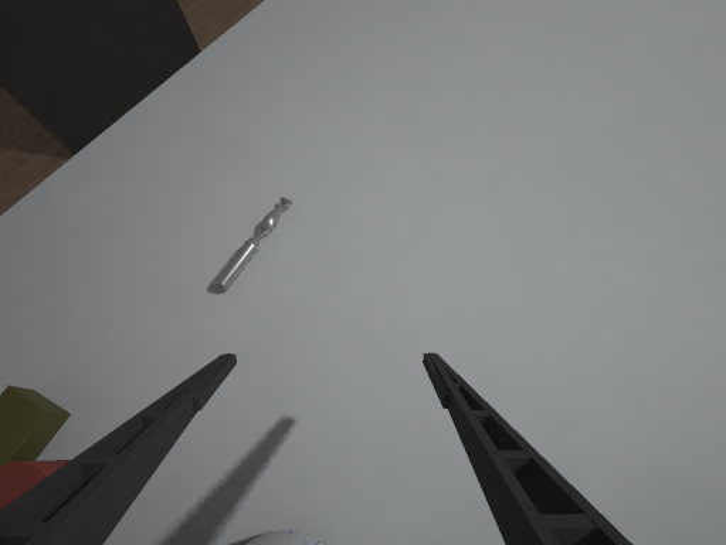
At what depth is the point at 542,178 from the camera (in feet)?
0.94

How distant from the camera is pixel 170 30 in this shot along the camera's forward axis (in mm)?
1280

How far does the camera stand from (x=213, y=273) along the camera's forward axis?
10.22 inches

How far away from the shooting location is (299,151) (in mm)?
314

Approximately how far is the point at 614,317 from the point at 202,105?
0.41 metres

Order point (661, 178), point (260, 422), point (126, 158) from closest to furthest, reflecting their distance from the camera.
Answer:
point (260, 422), point (661, 178), point (126, 158)

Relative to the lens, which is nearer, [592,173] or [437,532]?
[437,532]

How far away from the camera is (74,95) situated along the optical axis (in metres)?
1.10

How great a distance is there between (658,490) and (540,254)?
150mm

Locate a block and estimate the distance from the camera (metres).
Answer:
(27, 423), 0.199 metres

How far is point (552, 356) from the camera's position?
0.22 m

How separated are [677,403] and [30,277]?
454mm

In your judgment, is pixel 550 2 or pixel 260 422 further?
pixel 550 2

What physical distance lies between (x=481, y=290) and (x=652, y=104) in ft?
0.86

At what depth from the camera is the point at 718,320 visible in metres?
0.23

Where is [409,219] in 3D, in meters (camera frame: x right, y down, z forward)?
(0.037, -0.042, 0.274)

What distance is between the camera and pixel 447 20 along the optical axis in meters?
0.40

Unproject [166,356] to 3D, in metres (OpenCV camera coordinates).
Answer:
(-0.132, 0.057, 0.232)
